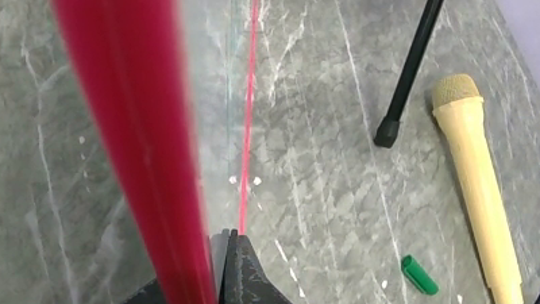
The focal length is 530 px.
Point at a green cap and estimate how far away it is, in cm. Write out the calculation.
Pixel: (411, 268)
Edges: (402, 258), (432, 293)
Apparent size = √((432 − 402)² + (293 − 258)²) = 46 px
True size ≈ 4.1 cm
Depth = focal length × true size / apparent size = 530 × 4.1 / 46 = 47.2 cm
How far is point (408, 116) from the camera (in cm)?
52.2
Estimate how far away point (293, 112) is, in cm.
42.1
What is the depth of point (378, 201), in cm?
45.3
